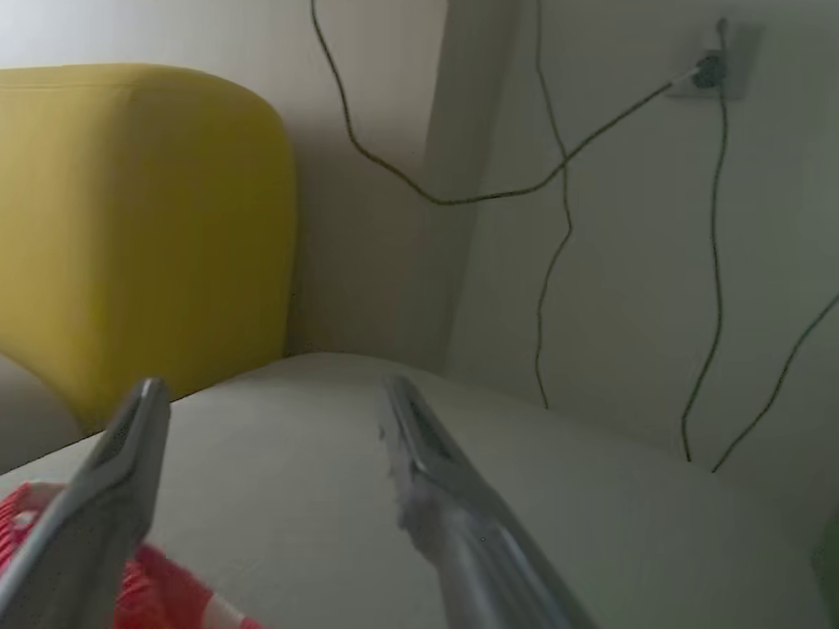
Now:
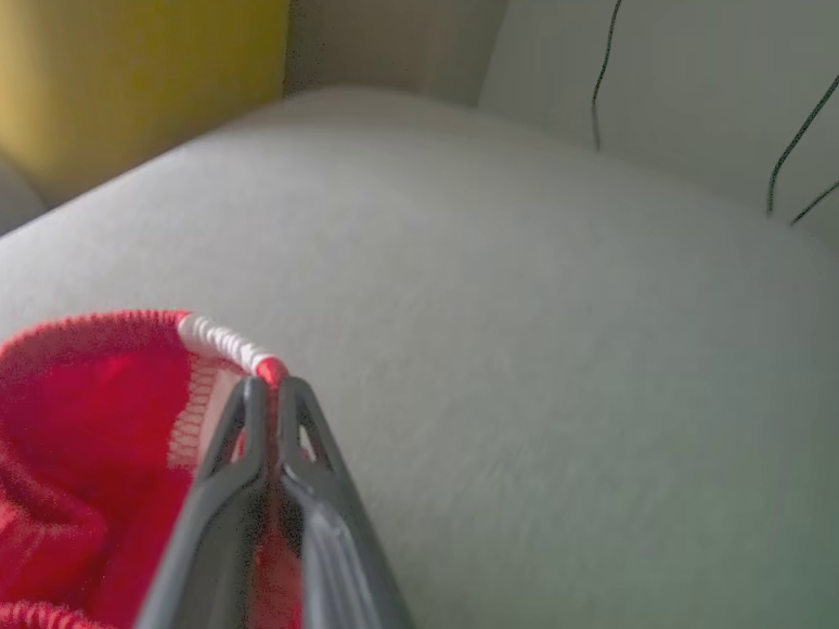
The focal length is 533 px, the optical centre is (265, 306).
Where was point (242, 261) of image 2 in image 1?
[243, 484]
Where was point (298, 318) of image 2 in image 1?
[284, 530]
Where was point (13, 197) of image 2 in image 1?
[60, 426]
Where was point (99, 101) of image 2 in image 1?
[141, 355]
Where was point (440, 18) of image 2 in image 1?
[407, 304]
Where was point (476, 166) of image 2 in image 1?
hidden
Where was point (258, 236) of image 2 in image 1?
[257, 465]
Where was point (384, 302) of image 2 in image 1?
[353, 521]
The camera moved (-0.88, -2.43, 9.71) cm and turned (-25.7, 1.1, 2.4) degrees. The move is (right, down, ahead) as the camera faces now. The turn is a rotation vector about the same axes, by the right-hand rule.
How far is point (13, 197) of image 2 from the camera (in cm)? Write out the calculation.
Same point in image 1: (60, 426)
Lens distortion: small
Corrected for the turn = (60, 426) rotated by (25.7, -1.1, -2.4) degrees = (49, 192)
Parallax in x = 49 - 13 = 36 px
Pixels from centre = 49 - 265 = -216 px
Depth = (focal length × move right - pixels from centre × move ahead) / parallax = (533 × (-0.88) - (-216) × 9.71) / 36 = (-469.04 - (-2097.36)) / 36 = 1628.32 / 36 = 45.2 cm
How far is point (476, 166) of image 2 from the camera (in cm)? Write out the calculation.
Same point in image 1: hidden, so can't triangulate
Estimated depth ≈ 40.9 cm
